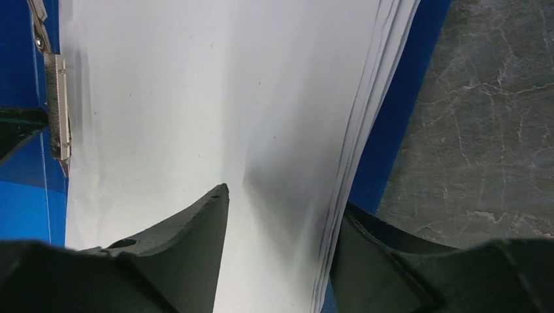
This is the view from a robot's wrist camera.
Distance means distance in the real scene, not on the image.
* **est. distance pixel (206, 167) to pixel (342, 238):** 4.4 inches
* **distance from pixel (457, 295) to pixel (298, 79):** 5.1 inches
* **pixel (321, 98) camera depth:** 6.0 inches
